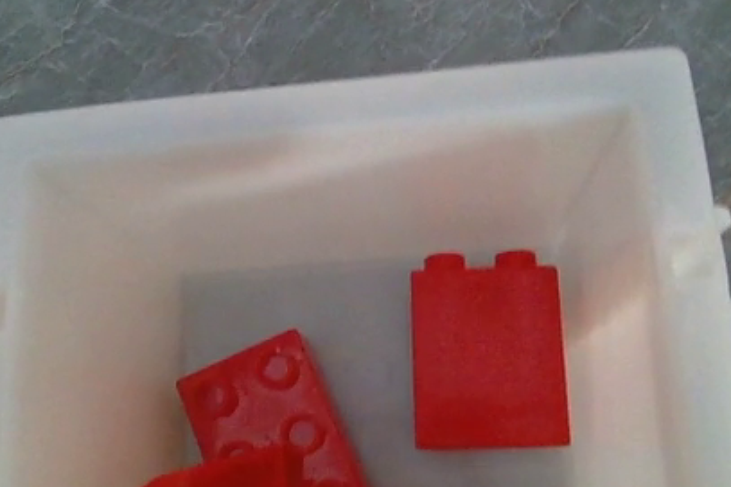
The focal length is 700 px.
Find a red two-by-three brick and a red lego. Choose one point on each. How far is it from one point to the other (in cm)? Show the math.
Red two-by-three brick: pixel (263, 399), depth: about 16.6 cm
Red lego: pixel (491, 387), depth: about 14.7 cm
Difference across the image: about 5.0 cm
Depth difference = 16.6 - 14.7 = 1.9 cm
Straight-line distance = sqrt(difference across the image^2 + depth difference^2) = sqrt(5.0^2 + 1.9^2) = 5.3 cm
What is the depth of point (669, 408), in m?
0.10
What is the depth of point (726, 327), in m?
0.10
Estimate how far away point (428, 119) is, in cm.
11.5
